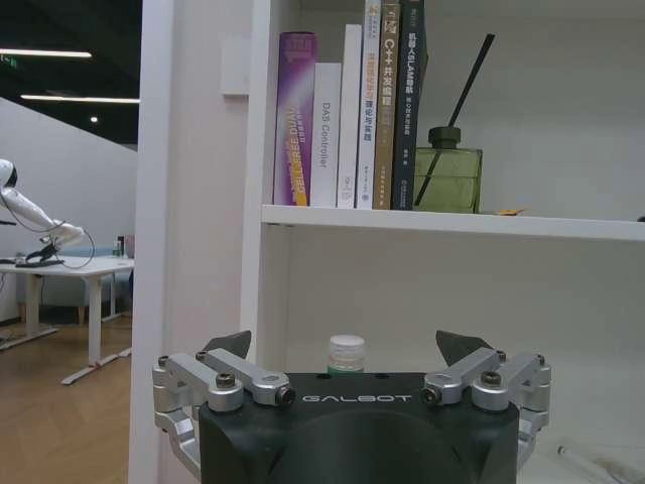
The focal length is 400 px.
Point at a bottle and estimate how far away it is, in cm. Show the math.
Position in the image: (346, 347)
Edge pixels: (329, 353), (364, 353)
Size in pixels = 364 - 329 = 35 px
Real size ≈ 3.9 cm
Depth = focal length · real size / size in pixels = 400 · 3.9 / 35 = 44.6 cm
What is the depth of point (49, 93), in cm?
555.2
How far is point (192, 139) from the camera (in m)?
0.650
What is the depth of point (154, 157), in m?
0.643
